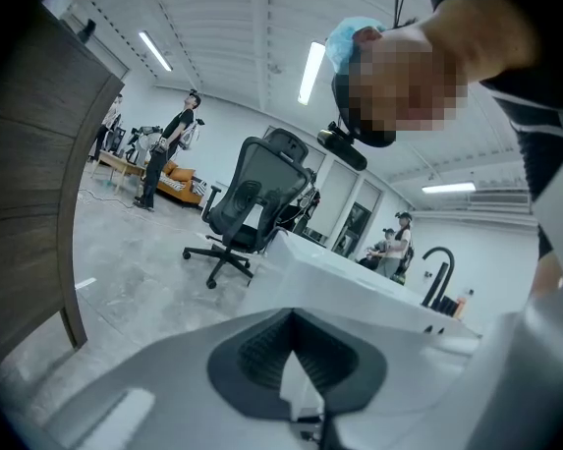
1. Distance of the spot at (182,158) from the lens?
about 2980 millimetres
2. Do you see a black office chair anywhere? Yes or no?
yes
3. Tell me the distance from the camera to the spot at (241,268).
about 1141 millimetres
